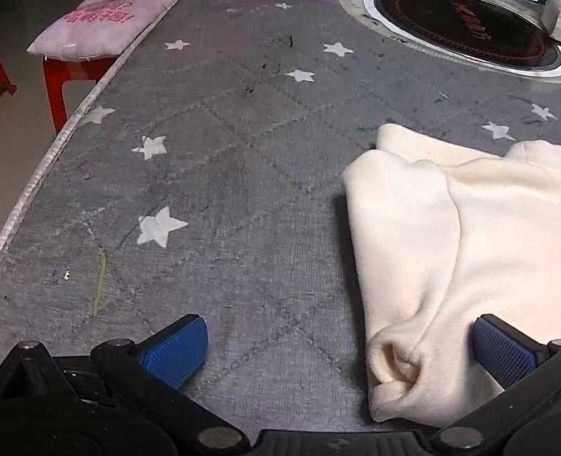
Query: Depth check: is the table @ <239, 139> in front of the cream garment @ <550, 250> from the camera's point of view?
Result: nope
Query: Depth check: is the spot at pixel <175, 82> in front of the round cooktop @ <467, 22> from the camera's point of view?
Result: yep
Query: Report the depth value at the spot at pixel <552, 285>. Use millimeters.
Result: roughly 149 mm
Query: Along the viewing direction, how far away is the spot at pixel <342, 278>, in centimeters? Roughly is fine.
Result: roughly 18 cm
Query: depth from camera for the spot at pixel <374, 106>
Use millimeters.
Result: roughly 268 mm
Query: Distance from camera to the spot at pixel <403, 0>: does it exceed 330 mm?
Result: yep
